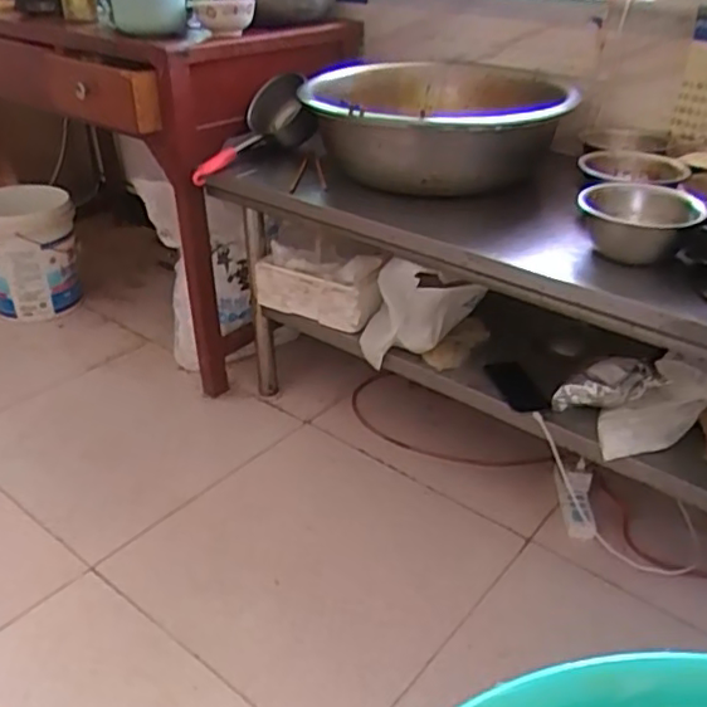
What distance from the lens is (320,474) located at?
5.239ft

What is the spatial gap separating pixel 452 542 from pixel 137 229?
1.688m

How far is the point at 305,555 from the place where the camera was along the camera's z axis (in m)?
1.431

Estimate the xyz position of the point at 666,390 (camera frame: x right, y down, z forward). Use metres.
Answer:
(0.522, 0.062, 1.189)

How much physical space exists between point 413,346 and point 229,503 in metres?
0.525

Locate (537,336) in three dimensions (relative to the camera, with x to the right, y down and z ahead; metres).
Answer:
(0.369, -0.034, 1.428)

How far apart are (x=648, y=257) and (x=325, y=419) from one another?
0.878 meters

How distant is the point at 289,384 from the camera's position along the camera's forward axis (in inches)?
71.92

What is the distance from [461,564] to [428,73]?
1000 millimetres

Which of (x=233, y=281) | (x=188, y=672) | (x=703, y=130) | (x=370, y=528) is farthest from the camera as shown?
(x=233, y=281)

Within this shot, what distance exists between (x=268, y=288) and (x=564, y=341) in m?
0.632

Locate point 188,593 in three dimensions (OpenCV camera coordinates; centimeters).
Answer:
(-30.5, 44.2, 131.4)

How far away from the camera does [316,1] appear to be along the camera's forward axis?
1.561m

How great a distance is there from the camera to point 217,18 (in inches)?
54.01

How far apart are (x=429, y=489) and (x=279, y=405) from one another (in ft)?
1.456

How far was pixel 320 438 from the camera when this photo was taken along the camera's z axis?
1.678m

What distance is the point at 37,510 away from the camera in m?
1.497

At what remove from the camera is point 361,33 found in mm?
1610

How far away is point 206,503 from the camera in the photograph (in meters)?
1.522

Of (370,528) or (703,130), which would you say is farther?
(370,528)

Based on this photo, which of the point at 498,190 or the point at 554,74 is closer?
the point at 498,190

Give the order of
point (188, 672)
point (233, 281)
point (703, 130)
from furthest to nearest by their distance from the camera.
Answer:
point (233, 281) → point (703, 130) → point (188, 672)

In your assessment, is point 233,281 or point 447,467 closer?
point 447,467
